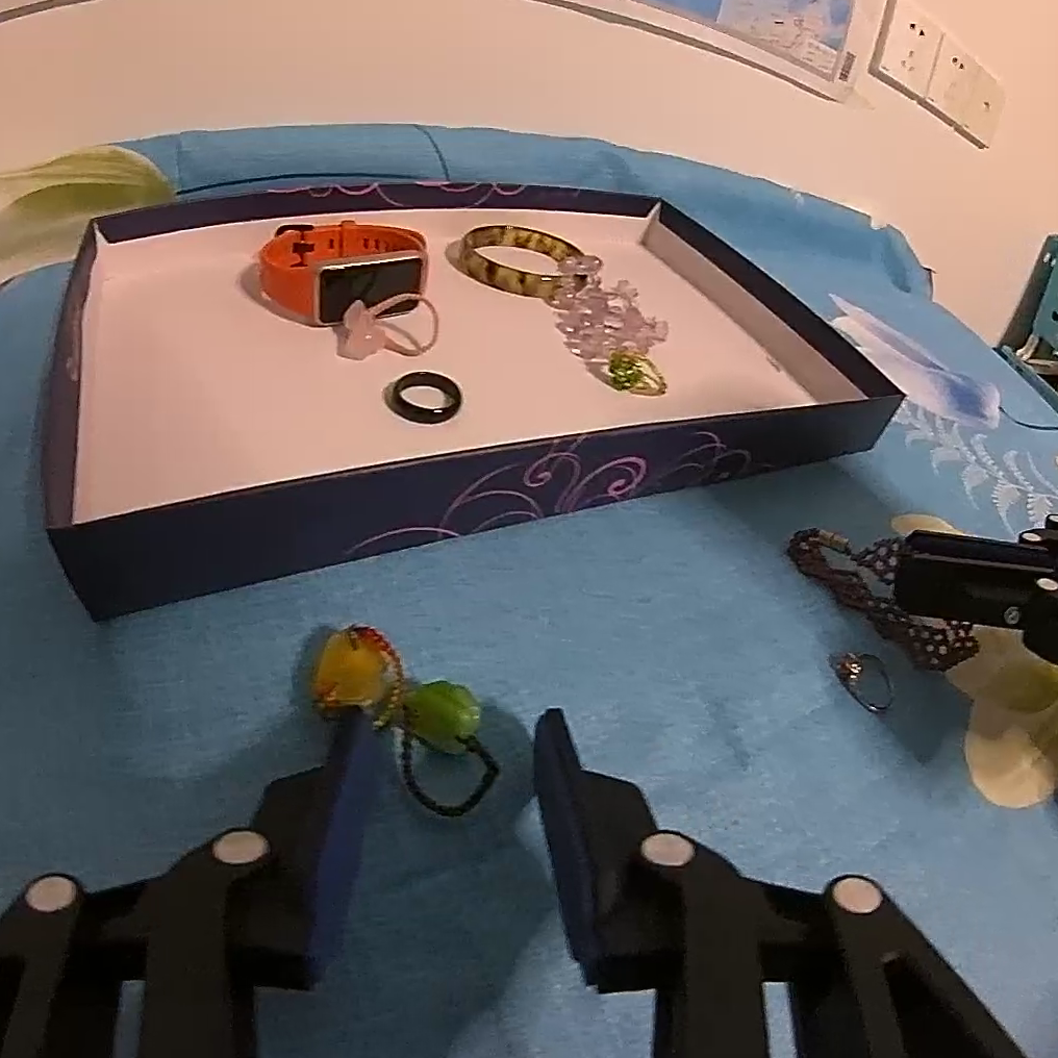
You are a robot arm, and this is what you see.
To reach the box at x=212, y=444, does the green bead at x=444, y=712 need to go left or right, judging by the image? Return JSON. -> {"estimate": "left"}
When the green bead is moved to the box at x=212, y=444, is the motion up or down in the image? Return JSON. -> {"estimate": "up"}
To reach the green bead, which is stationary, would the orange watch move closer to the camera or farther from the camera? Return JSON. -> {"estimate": "closer"}
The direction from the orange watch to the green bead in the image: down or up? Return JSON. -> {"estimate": "down"}
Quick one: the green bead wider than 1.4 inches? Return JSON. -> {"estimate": false}
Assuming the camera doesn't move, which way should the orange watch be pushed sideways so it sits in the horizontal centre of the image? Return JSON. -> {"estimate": "right"}
